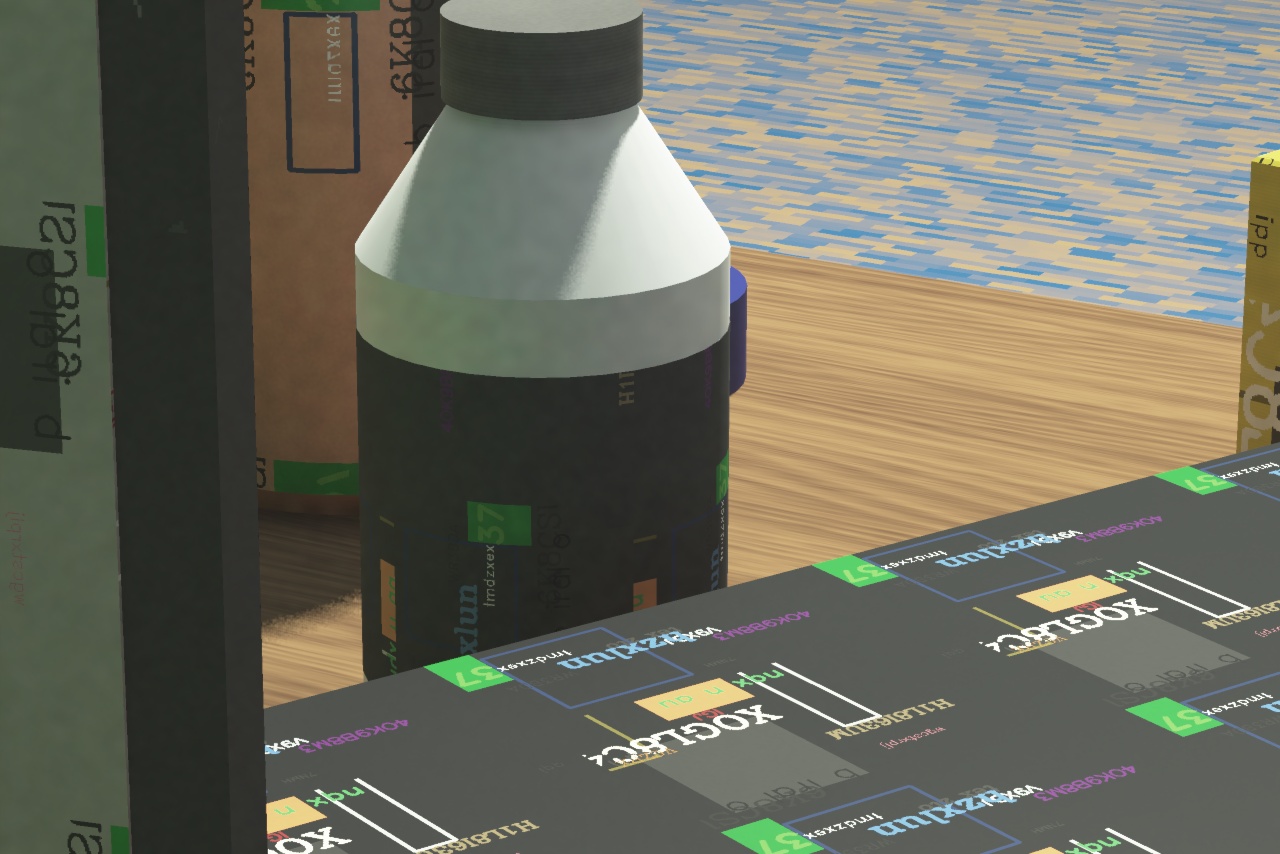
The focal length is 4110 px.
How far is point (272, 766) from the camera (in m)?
0.498
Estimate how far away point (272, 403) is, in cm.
73.5
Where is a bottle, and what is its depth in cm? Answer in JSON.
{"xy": [538, 350], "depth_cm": 59.4}
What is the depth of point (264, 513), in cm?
74.7
